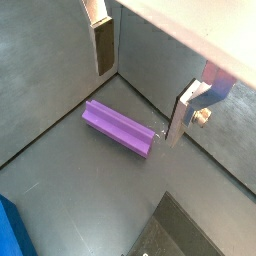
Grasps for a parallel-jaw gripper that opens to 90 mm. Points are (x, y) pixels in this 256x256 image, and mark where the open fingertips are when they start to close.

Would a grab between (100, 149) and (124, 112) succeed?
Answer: Yes

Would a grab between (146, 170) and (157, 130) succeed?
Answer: No

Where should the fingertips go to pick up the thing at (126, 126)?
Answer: [[109, 151], [125, 115]]

